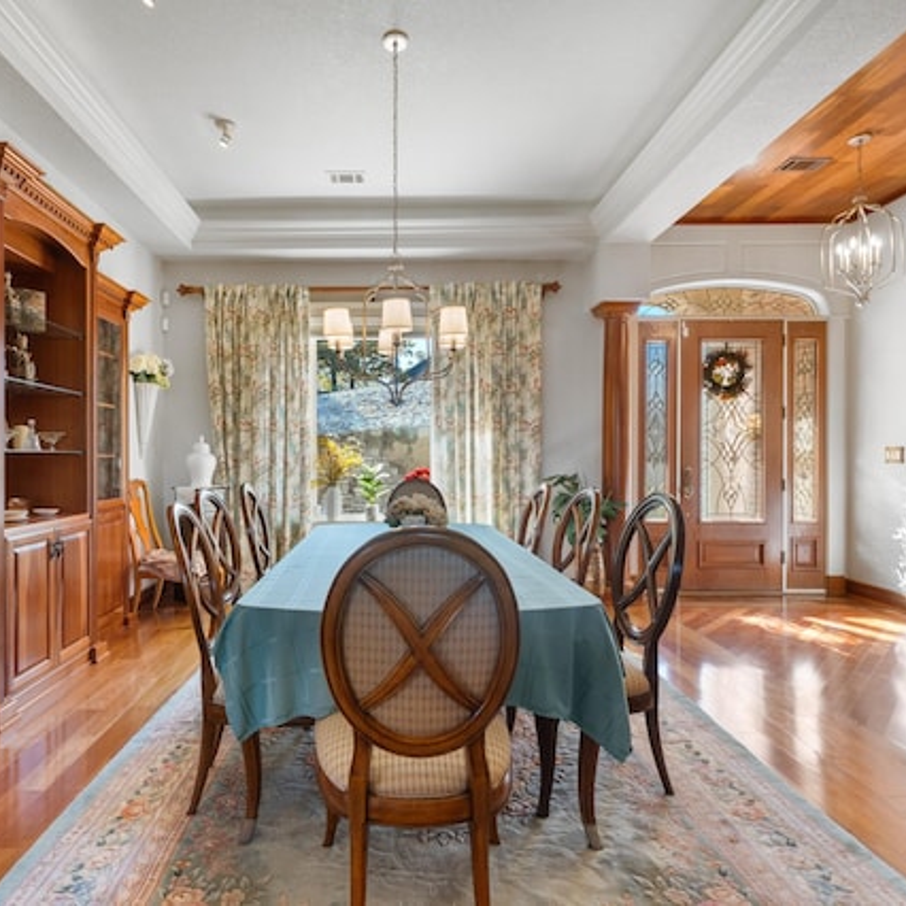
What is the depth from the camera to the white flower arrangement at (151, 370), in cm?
502.7
